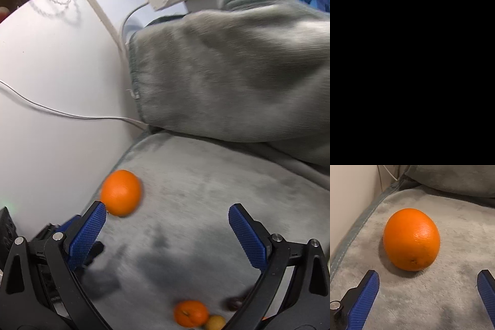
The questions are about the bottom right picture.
Set the gripper width for the large orange at (411, 240): how wide is it? [mm] Just the number. Answer: 62
From this vantage point, how far off is the large orange at (411, 240)? [mm] Just the number. Answer: 157
